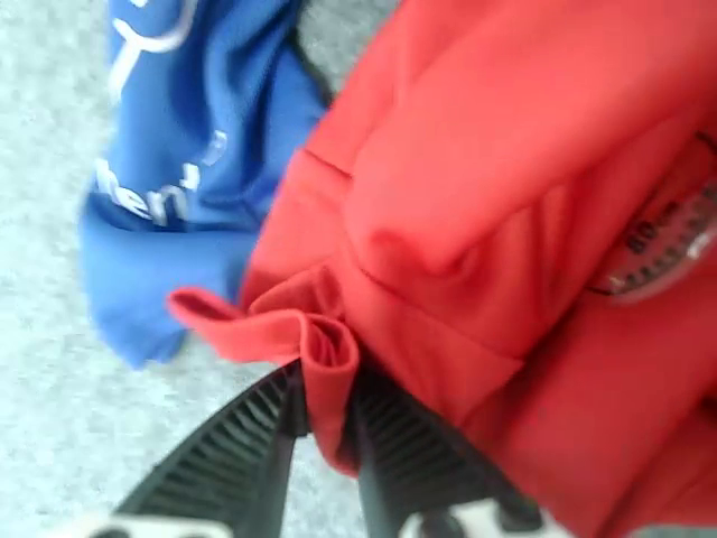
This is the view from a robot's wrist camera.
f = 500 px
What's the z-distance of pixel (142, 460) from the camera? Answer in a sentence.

Pixel (142, 460) appears at a camera distance of 205 millimetres.

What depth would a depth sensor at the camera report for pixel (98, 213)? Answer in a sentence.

From the lens, pixel (98, 213) is about 176 millimetres away.

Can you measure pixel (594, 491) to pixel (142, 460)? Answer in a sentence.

Taking depth into account, pixel (594, 491) and pixel (142, 460) are 172 millimetres apart.

